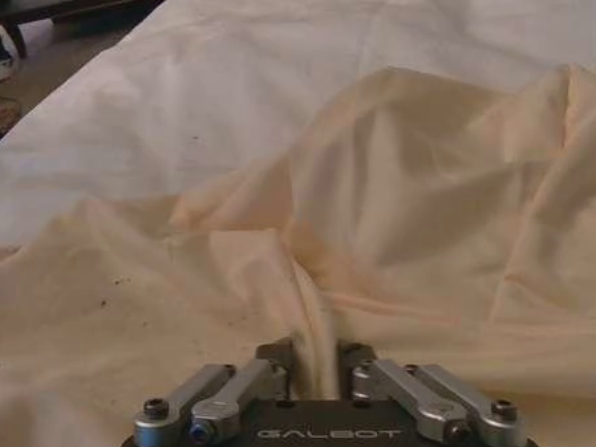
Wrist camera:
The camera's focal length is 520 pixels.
[INFO] larger camera distance pixel <571, 305> or pixel <55, 45>: pixel <55, 45>
[INFO] true distance pixel <518, 178> to pixel <55, 45>: 3754 mm
[INFO] farther target (pixel <587, 271>, pixel <438, 169>): pixel <438, 169>
[INFO] viewer distance to pixel <518, 178>: 273 mm
[INFO] which nearer pixel <222, 86> or pixel <28, 372>: pixel <28, 372>
